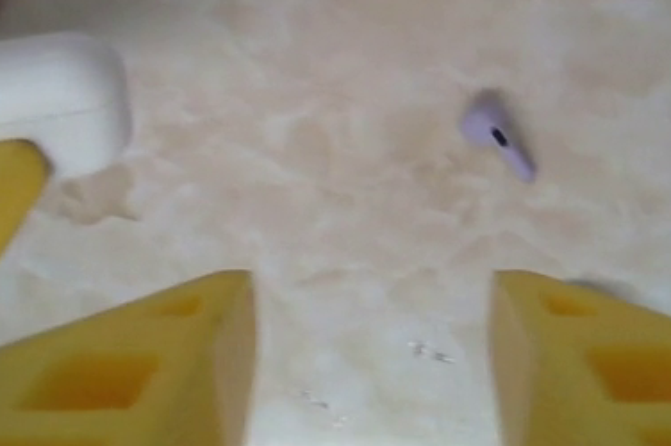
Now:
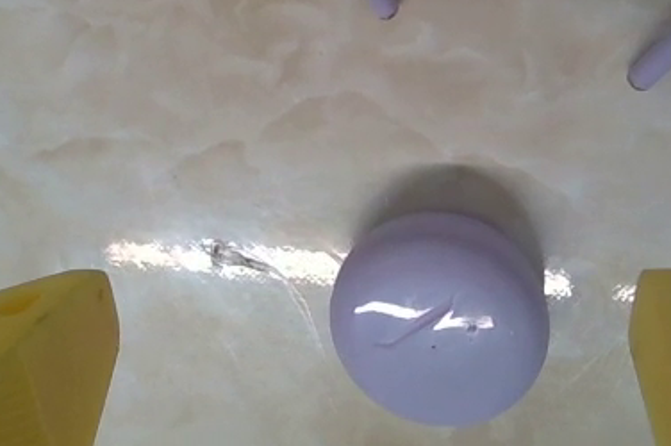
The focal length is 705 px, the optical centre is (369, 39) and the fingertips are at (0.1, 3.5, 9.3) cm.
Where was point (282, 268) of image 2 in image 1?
[464, 360]
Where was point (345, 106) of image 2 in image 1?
[504, 241]
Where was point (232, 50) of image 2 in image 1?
[429, 207]
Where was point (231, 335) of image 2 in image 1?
[429, 416]
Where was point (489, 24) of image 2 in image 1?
[594, 182]
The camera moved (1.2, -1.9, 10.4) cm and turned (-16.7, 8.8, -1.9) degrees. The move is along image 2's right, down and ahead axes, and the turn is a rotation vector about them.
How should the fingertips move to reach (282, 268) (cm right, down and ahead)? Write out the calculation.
Same point in image 1: (464, 360)
Lens distortion: small
Corrected for the turn = (464, 360) rotated by (16.7, -8.8, 1.9) degrees = (345, 135)
Shift in y = 135 − 268 = -133 px
Pixels from centre = 135 − 39 = 96 px
Depth = (focal length × move down − pixels from centre × move ahead) ÷ shift = (705 × (-1.9) − 96 × 10.4) ÷ (-133) = (-1339.5 − 998.4) ÷ (-133) = -2337.9 ÷ (-133) = 17.6 cm
Right of the camera = (x − centre x) × depth ÷ focal length = (282 − 369) × 17.6 ÷ 705 = -2.2 cm
Down from the camera = (y − centre y) × depth ÷ focal length = (268 − 39) × 17.6 ÷ 705 = 5.7 cm
From the fingertips = (right, down, depth) − fingertips = (-2.2, 5.7, 17.6) − (0.1, 3.5, 9.3) = (-2.3, 2.2, 8.3) cm
If I closed now, would that point be between the fingertips? no
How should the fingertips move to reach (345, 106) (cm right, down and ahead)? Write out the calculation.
Same point in image 1: (504, 241)
Lens distortion: small
Corrected for the turn = (504, 241) rotated by (16.7, -8.8, 1.9) degrees = (387, 31)
Shift in y = 31 − 106 = -75 px
Pixels from centre = 31 − 39 = -8 px
Depth = (focal length × move down − pixels from centre × move ahead) ÷ shift = (705 × (-1.9) − (-8) × 10.4) ÷ (-75) = (-1339.5 − (-83.2)) ÷ (-75) = -1256.3 ÷ (-75) = 16.8 cm
Right of the camera = (x − centre x) × depth ÷ focal length = (345 − 369) × 16.8 ÷ 705 = -0.6 cm
Down from the camera = (y − centre y) × depth ÷ focal length = (106 − 39) × 16.8 ÷ 705 = 1.6 cm
From the fingertips = (right, down, depth) − fingertips = (-0.6, 1.6, 16.8) − (0.1, 3.5, 9.3) = (-0.7, -1.9, 7.5) cm
If I closed now, would that point be between the fingertips? no
